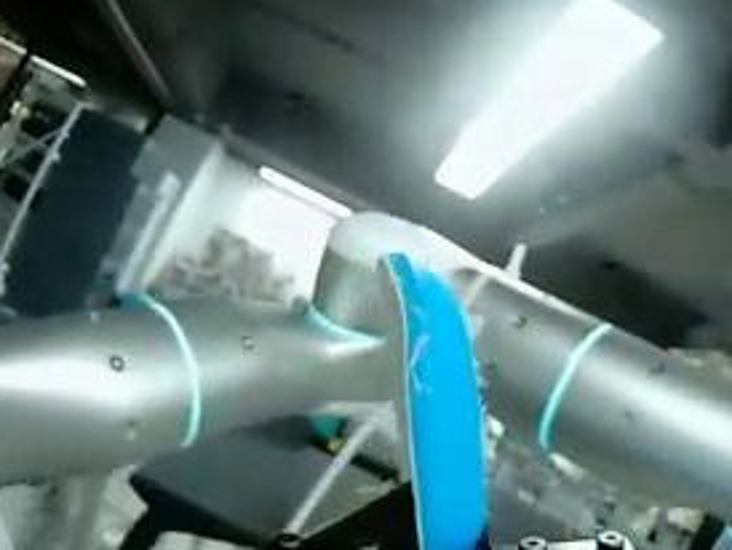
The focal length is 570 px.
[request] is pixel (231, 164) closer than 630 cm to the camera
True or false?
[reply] True.
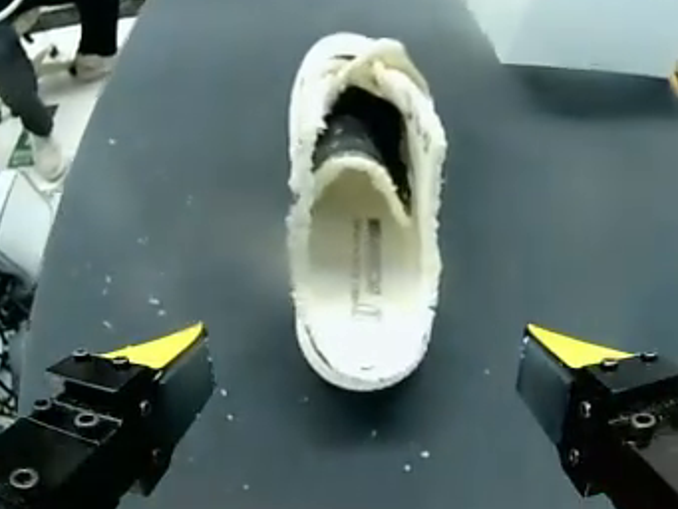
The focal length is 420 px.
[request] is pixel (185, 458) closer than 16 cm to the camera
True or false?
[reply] False.
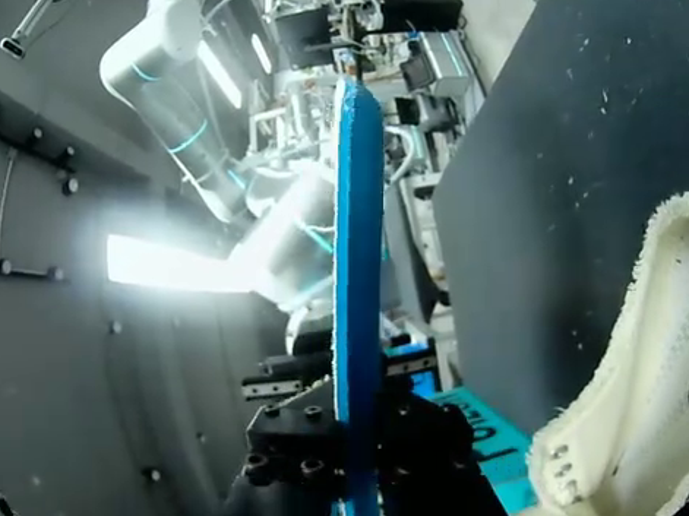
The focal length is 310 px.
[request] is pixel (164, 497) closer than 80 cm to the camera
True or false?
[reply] False.
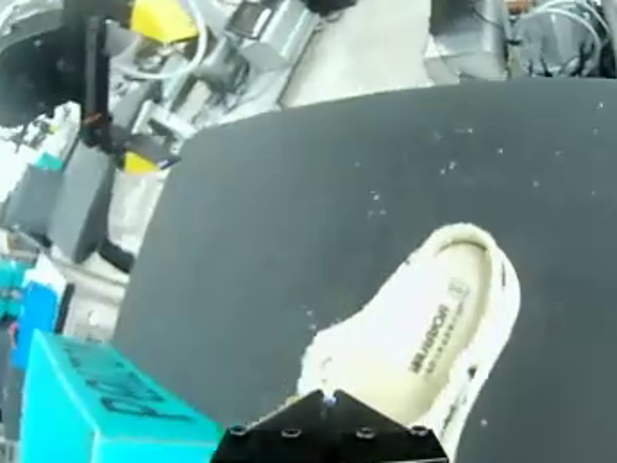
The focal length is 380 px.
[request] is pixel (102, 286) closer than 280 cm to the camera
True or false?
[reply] True.
